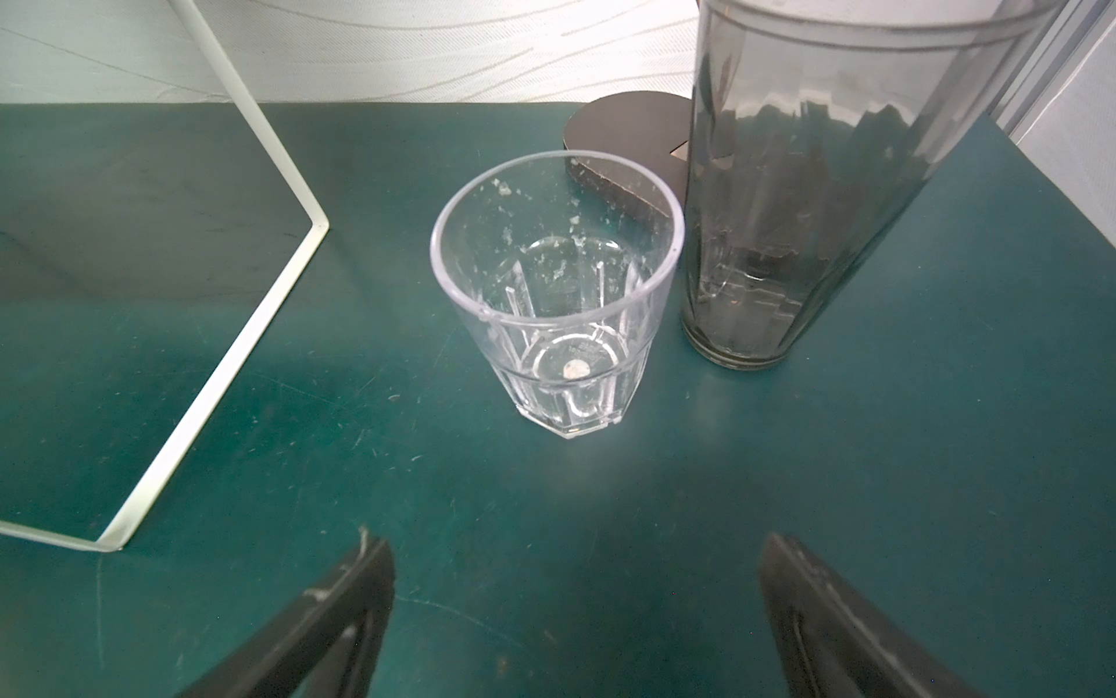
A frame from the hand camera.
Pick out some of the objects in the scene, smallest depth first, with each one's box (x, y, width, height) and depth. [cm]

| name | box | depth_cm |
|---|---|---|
| tall gray tumbler | [684, 0, 376, 369] | 12.2 |
| dark brown round object | [563, 91, 128, 110] | 30.0 |

